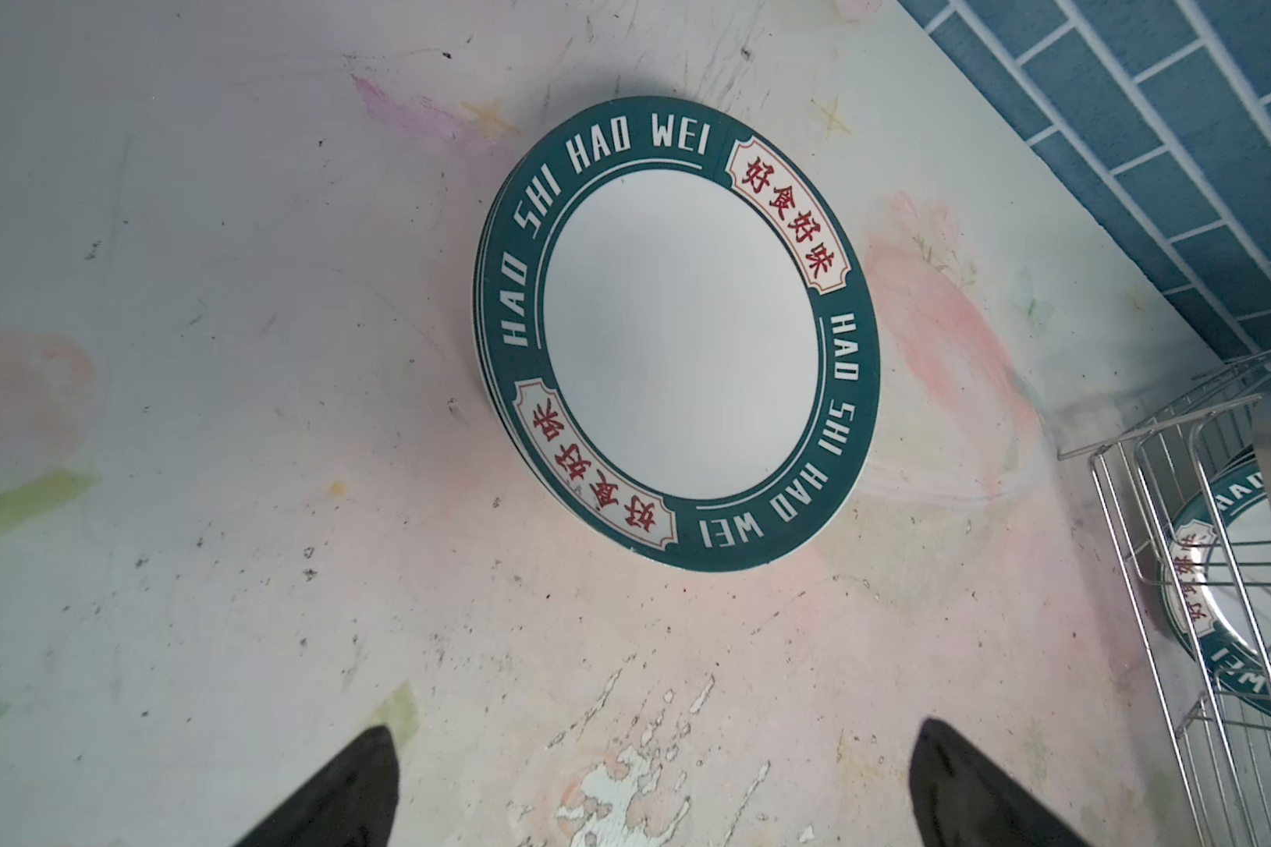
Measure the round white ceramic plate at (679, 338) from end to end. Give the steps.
Real size ~ 17.7 cm
Edge pixels: (554, 130), (801, 542)
Size in pixels = sqrt((801 - 554)**2 + (542 - 130)**2) = 480 px
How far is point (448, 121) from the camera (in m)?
0.207
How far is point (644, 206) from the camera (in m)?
0.225
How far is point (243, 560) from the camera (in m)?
0.163
